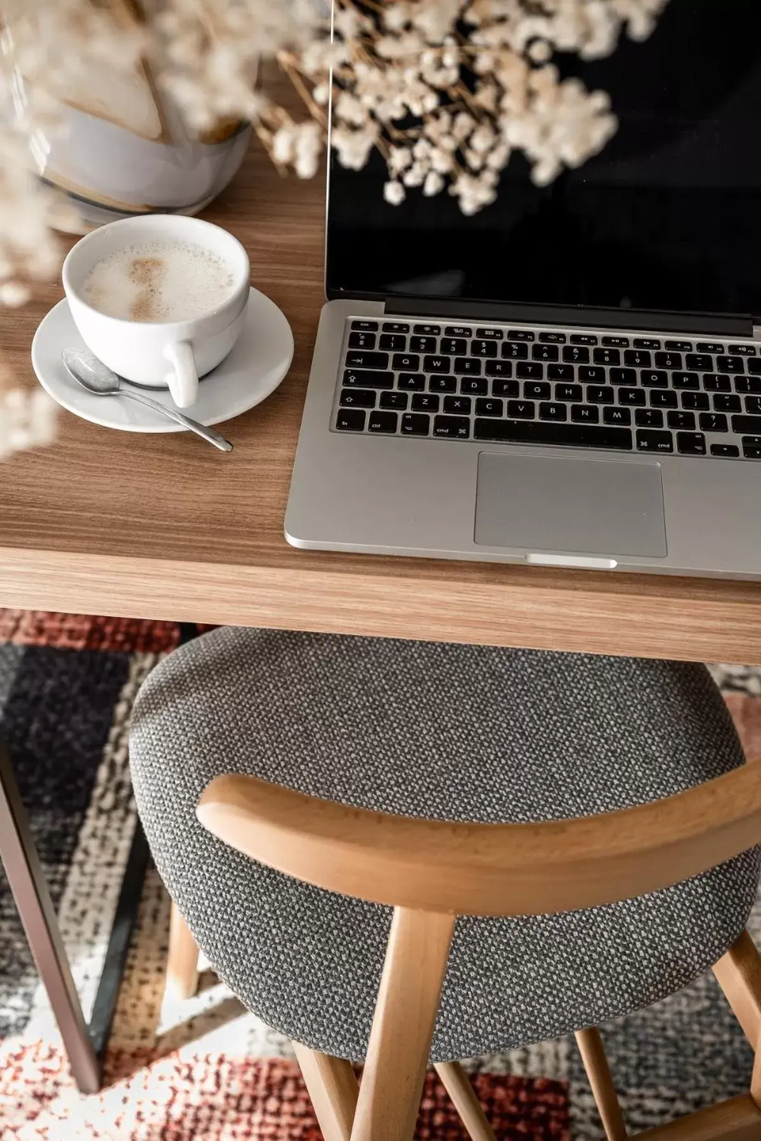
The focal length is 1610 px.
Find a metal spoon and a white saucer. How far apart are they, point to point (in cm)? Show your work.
Metal spoon: pixel (115, 386), depth ≈ 92.3 cm
White saucer: pixel (215, 389), depth ≈ 93.6 cm
Difference across the image ≈ 5.6 cm
Depth difference = 93.6 - 92.3 = 1.3 cm
Distance = sqrt(difference across the image^2 + depth difference^2) = sqrt(5.6^2 + 1.3^2) = 5.7 cm
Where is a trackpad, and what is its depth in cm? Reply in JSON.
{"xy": [571, 504], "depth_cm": 90.5}
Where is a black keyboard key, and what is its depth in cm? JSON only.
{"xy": [553, 433], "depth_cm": 93.5}
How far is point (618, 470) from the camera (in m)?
0.921
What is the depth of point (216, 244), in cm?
93.1
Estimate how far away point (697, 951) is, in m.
0.930
